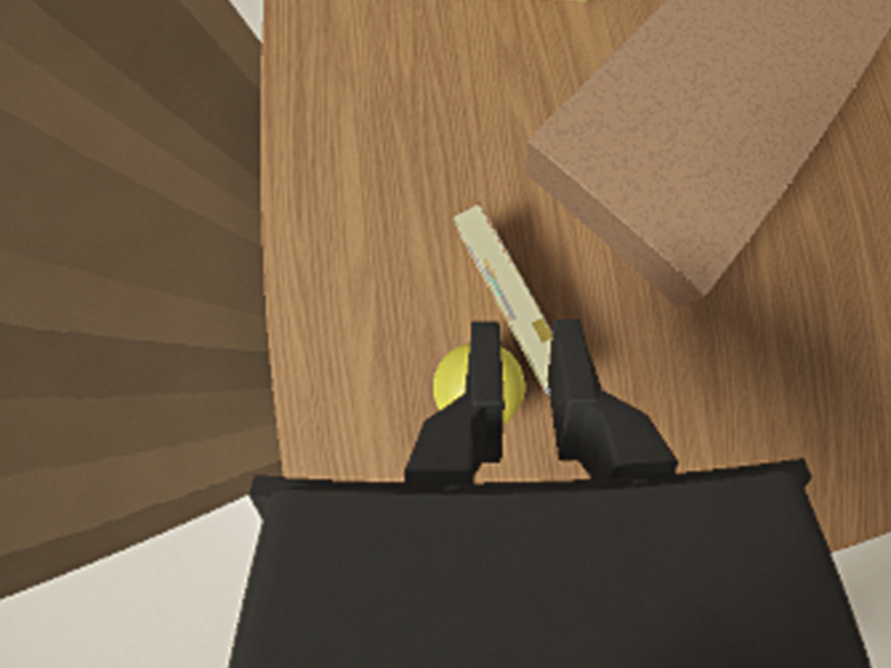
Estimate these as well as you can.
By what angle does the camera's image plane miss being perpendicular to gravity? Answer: 7°.
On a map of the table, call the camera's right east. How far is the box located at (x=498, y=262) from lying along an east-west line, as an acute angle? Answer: 62°.
